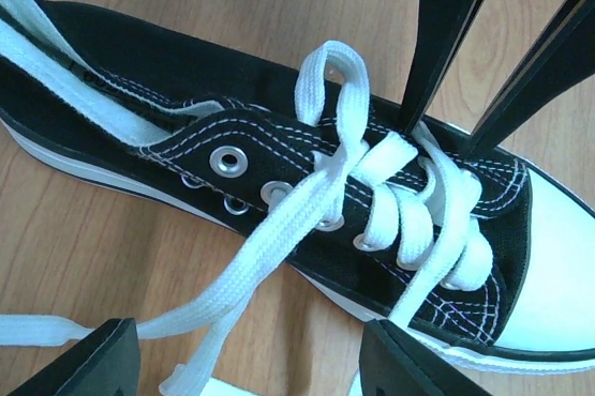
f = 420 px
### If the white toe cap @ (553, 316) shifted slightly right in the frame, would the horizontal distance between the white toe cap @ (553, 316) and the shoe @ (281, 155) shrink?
No.

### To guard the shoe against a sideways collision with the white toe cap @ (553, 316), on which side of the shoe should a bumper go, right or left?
Right.

